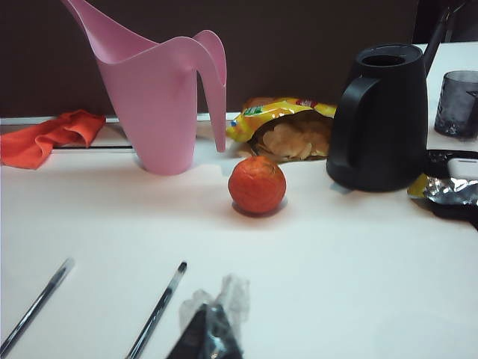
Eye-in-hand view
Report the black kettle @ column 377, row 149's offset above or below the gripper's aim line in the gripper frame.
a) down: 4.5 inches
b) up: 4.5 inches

a

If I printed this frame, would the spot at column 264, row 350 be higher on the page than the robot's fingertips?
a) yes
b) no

b

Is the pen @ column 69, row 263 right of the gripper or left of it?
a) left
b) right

a

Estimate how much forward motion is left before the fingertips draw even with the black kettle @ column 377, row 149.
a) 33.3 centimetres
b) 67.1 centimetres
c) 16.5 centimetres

a

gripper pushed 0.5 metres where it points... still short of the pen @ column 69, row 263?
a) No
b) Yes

a

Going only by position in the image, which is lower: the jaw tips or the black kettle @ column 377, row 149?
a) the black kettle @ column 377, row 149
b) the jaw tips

b

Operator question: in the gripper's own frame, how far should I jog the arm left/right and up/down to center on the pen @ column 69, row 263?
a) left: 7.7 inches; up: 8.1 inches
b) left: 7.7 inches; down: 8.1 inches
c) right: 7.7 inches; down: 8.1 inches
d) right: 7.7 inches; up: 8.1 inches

b

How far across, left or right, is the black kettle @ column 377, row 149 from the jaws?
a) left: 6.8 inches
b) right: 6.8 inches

b

